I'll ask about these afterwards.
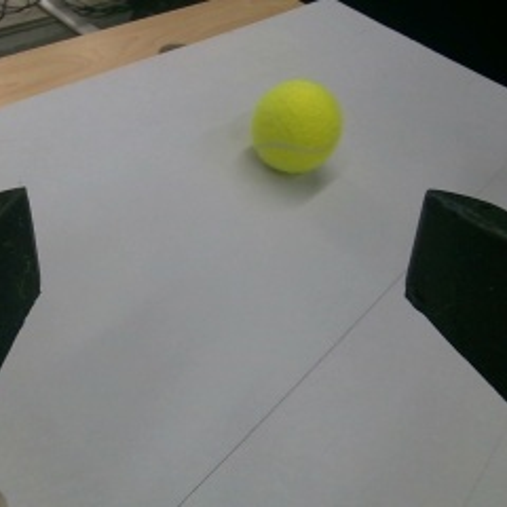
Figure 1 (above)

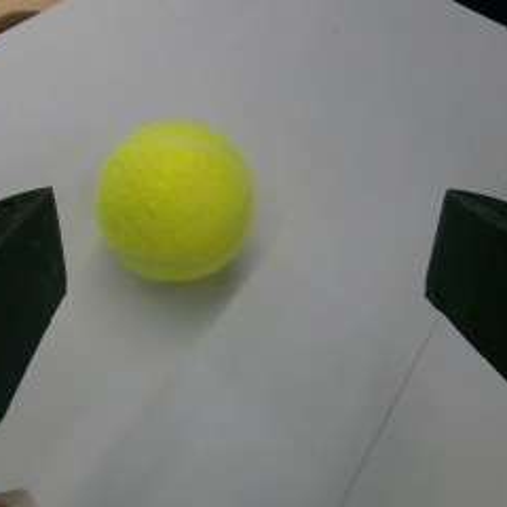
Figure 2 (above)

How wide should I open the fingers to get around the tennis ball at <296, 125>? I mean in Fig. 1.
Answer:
about 6.3 cm
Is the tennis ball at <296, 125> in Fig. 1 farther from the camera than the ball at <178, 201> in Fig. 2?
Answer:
yes
